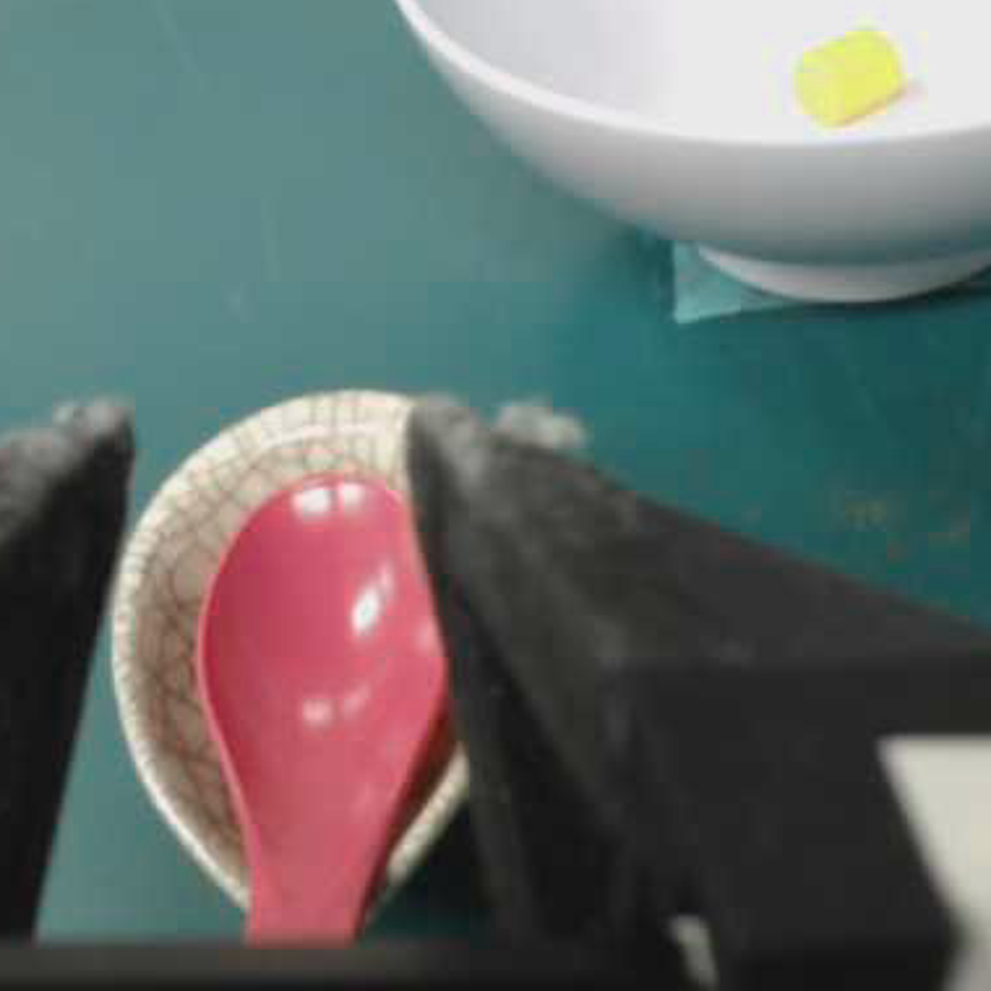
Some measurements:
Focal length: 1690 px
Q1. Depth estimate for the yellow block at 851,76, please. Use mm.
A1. 307

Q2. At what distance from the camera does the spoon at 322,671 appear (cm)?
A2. 24.1

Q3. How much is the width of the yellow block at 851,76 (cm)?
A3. 1.8

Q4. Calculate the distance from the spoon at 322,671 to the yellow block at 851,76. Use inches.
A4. 6.0

